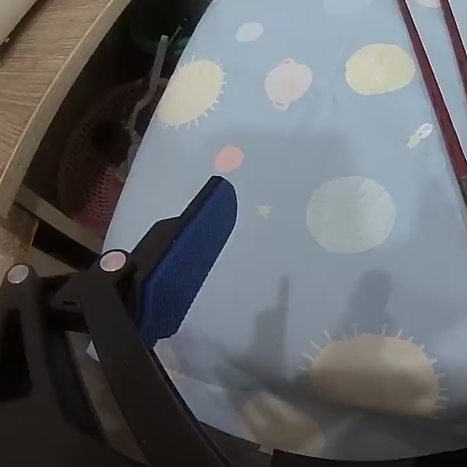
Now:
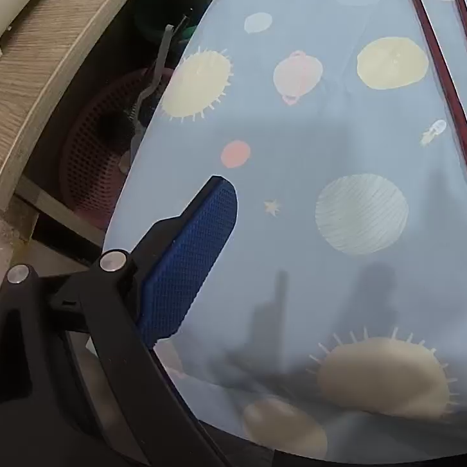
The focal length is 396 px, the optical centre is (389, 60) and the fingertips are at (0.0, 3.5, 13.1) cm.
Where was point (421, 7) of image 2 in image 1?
[408, 14]
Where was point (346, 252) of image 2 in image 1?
[335, 251]
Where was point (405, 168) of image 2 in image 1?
[392, 170]
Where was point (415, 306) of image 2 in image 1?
[410, 306]
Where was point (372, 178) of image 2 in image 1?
[360, 181]
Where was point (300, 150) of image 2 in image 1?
[291, 154]
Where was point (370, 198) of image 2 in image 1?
[358, 199]
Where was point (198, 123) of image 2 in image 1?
[192, 130]
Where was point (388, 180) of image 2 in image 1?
[375, 182]
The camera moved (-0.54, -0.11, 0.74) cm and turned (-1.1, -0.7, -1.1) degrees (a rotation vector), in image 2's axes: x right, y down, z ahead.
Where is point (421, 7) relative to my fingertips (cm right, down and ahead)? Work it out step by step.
Same point in image 1: (408, 14)
Lens distortion: small
With the camera's turn undone = (408, 14) rotated by (1.1, 0.7, 1.1) degrees = (414, 7)
Disparity in x = 414 - 421 = -7 px, too small to triangulate
Depth ~ 29.4 cm
Right of the camera = (x - centre x) * depth / focal length = (421 - 389) * 29.4 / 396 = 2.4 cm
Down from the camera = (y - centre y) * depth / focal length = (7 - 60) * 29.4 / 396 = -3.9 cm
Offset = (right, down, depth) - fingertips = (2.4, -3.9, 29.4) - (0.0, 3.5, 13.1) = (2.4, -7.4, 16.3) cm
Between the fingers? no
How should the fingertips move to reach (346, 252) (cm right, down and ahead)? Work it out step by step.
Same point in image 1: (335, 251)
Lens distortion: too large to triangulate
Depth ~ 18.2 cm
Right of the camera ~ -2.2 cm
Down from the camera ~ 9.6 cm
Offset = (right, down, depth) - fingertips = (-2.2, 9.6, 18.2) - (0.0, 3.5, 13.1) = (-2.2, 6.1, 5.1) cm
Between the fingers? no
